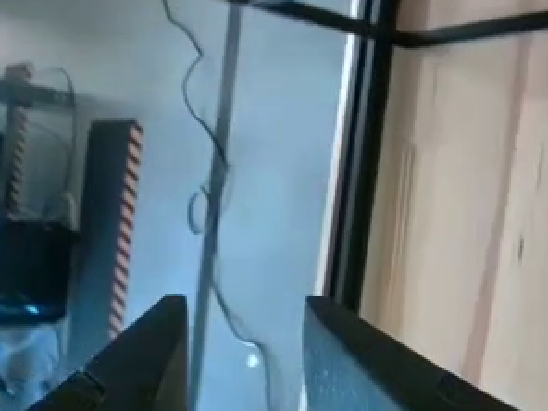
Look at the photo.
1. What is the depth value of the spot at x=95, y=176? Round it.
2.7 metres
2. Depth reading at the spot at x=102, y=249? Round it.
2.6 metres
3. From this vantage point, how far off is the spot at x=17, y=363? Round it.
3.2 metres
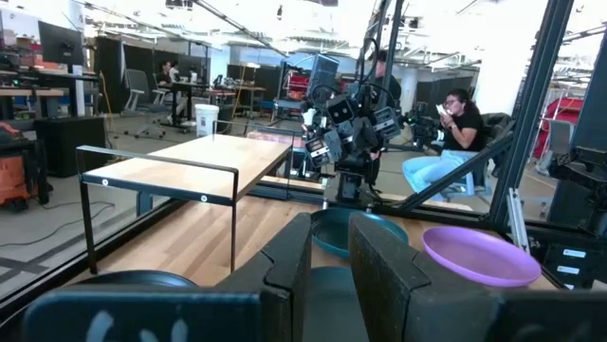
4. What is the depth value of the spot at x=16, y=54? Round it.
3.1 metres
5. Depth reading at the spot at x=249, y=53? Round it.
4.7 metres
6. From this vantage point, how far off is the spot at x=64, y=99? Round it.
3.5 metres
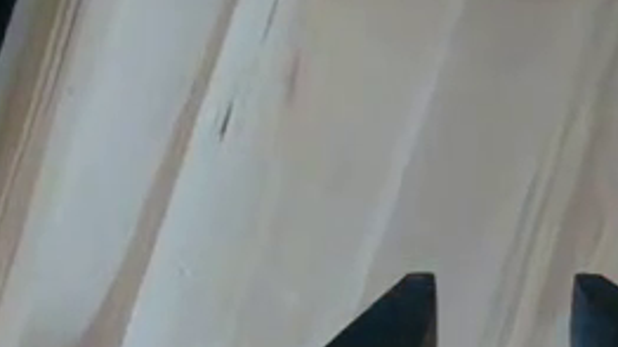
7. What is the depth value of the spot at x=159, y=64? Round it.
0.3 metres
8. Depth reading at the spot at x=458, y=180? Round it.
0.3 metres
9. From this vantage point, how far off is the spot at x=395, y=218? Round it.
0.3 metres
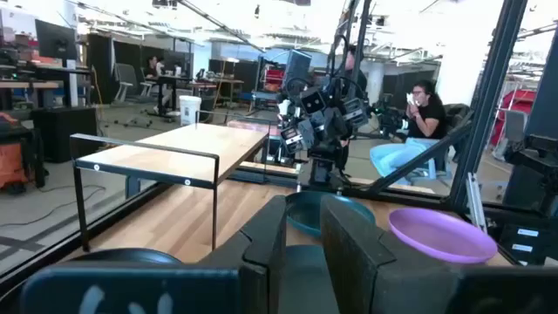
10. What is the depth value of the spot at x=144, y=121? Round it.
4.7 metres
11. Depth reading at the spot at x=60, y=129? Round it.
3.0 metres
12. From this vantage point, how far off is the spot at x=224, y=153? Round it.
0.5 metres
